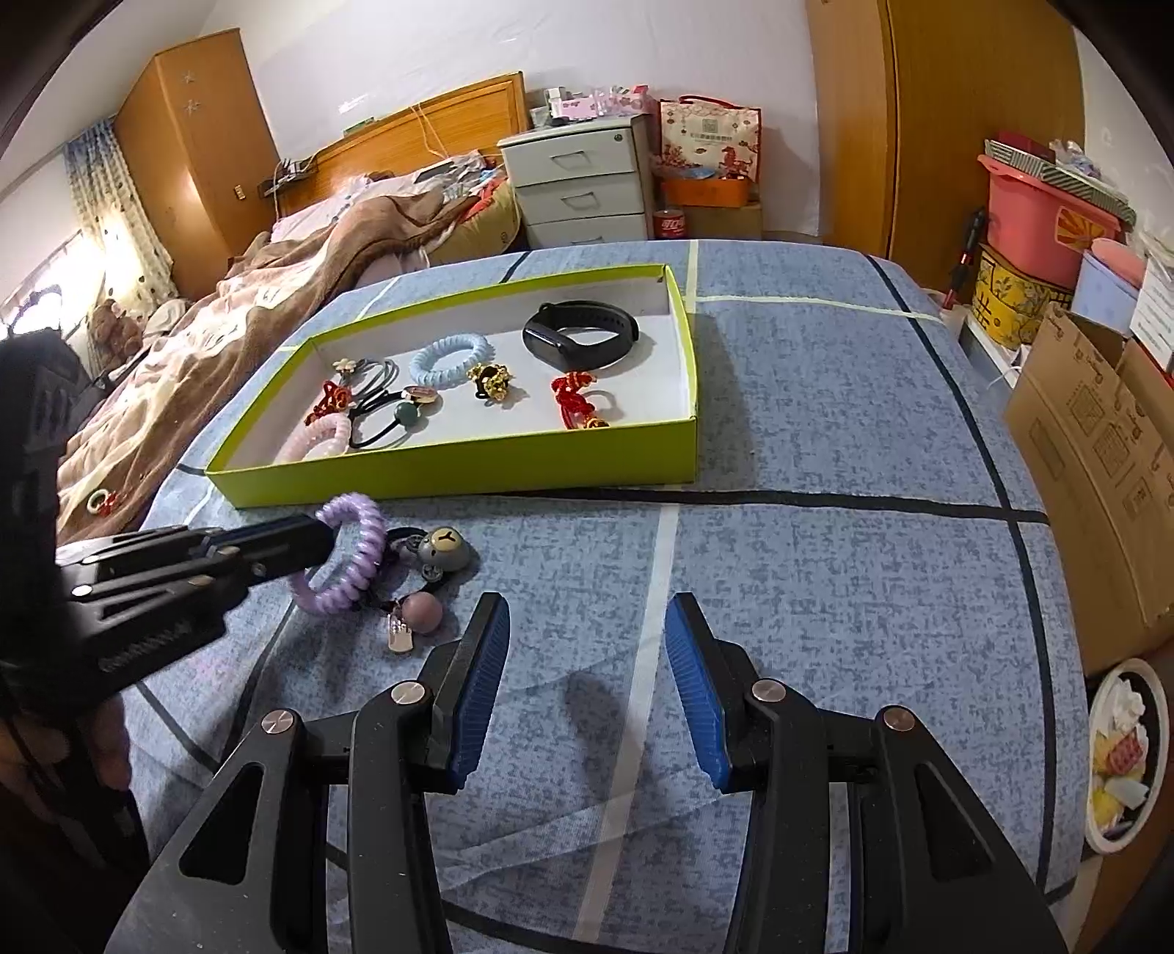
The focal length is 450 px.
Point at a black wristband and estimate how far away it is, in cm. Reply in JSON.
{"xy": [544, 339], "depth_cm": 23.5}
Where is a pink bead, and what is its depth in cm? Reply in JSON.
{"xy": [422, 610], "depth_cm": 14.9}
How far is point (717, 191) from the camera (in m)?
1.21
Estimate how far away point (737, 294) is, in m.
0.27
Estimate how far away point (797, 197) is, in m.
1.29
